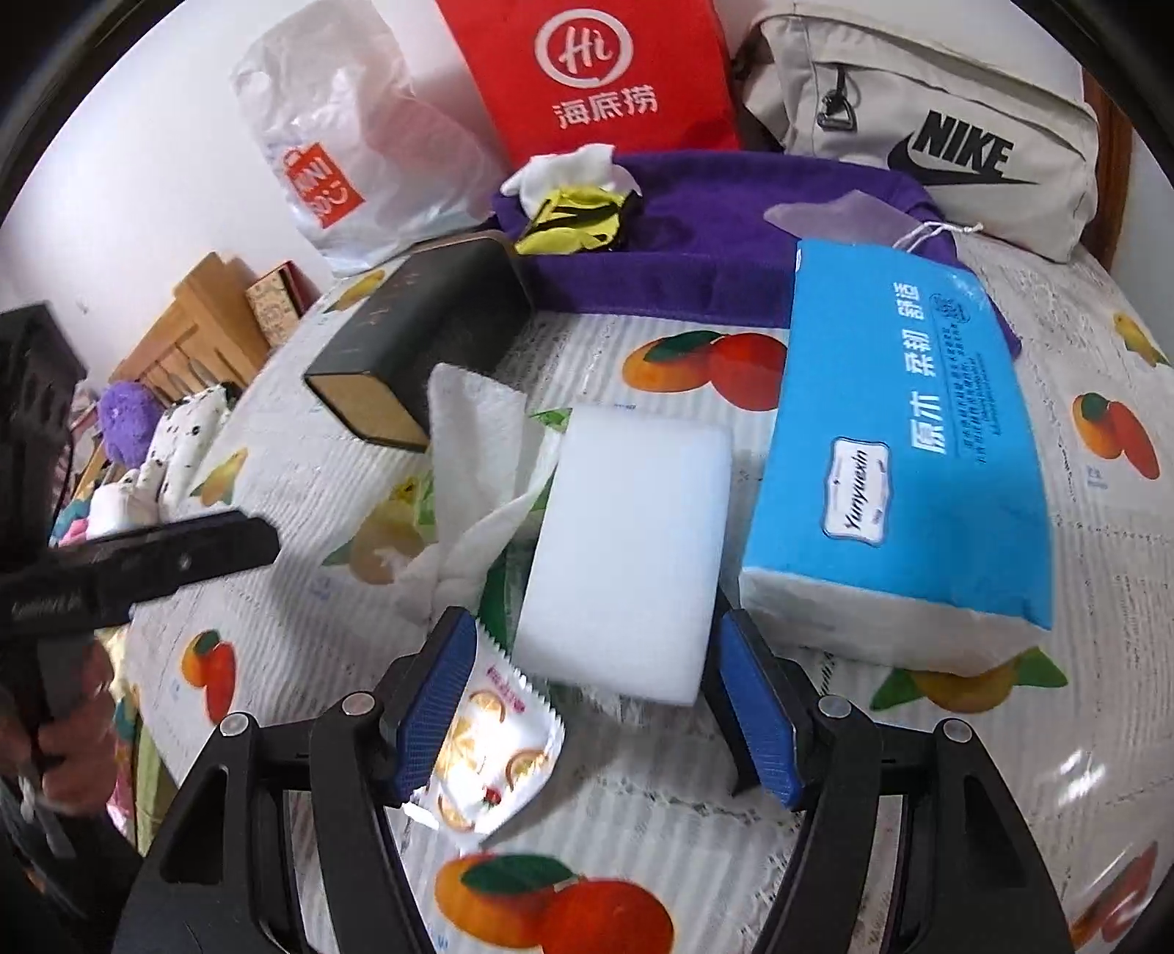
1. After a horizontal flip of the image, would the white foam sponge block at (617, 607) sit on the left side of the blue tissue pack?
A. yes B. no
B
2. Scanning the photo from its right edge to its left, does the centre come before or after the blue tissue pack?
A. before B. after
B
